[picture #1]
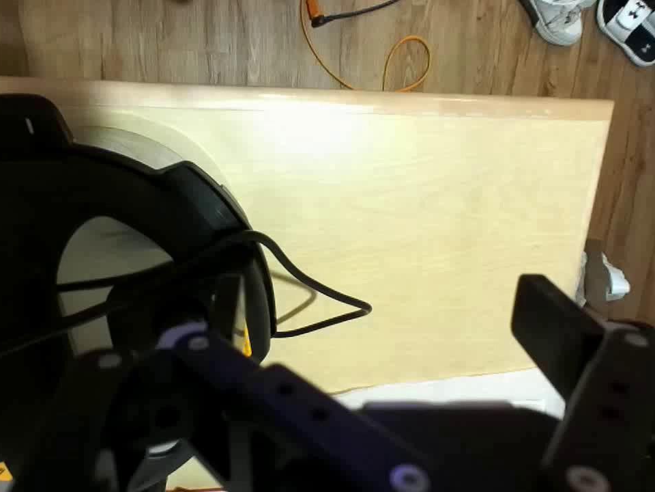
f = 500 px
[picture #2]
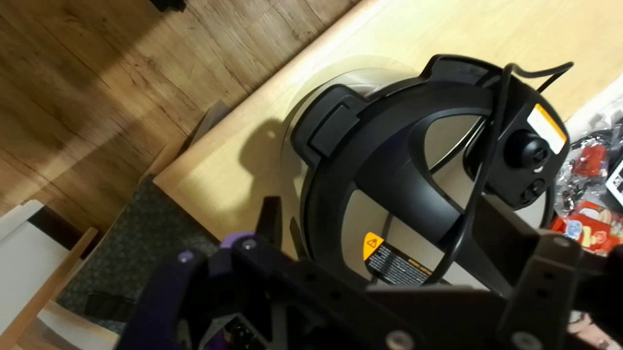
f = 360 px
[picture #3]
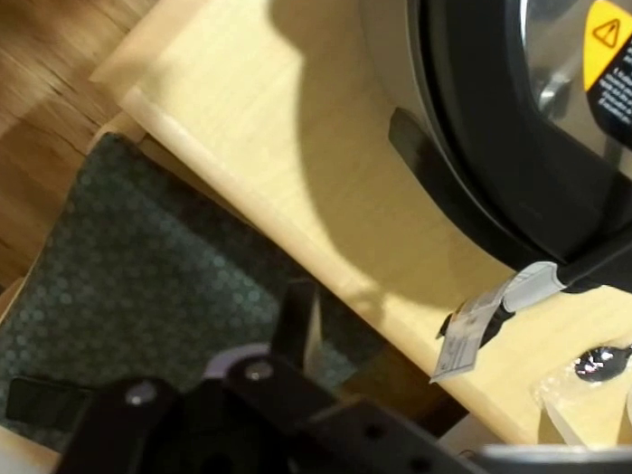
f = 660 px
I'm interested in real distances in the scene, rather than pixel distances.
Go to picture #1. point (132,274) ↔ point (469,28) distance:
1.338 m
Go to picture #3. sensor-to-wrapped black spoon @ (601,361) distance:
0.563 m
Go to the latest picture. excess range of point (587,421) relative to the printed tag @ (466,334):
0.273 m
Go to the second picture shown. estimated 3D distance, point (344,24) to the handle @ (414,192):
0.310 m
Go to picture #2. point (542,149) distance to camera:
0.294 m
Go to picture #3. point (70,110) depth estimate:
1.248 m
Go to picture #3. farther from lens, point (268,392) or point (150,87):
point (150,87)
